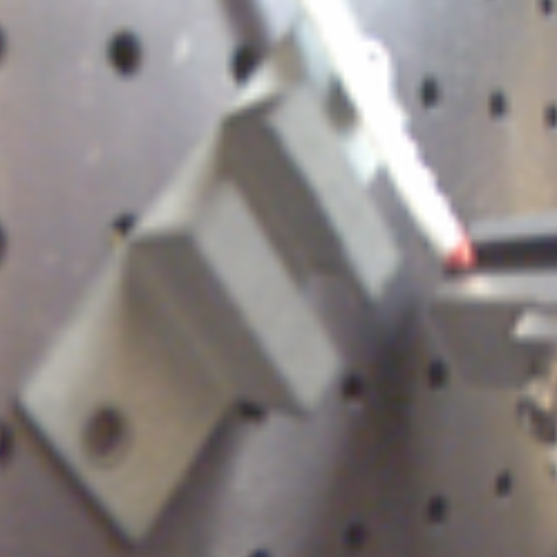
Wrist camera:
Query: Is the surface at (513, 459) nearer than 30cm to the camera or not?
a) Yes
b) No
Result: a
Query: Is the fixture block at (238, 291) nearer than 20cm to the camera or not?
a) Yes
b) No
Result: a
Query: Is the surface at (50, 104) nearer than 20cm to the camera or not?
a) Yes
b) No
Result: a
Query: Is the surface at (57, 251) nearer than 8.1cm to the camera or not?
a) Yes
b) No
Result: b
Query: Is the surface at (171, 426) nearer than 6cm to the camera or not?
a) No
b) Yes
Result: a
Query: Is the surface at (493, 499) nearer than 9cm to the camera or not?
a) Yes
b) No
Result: b
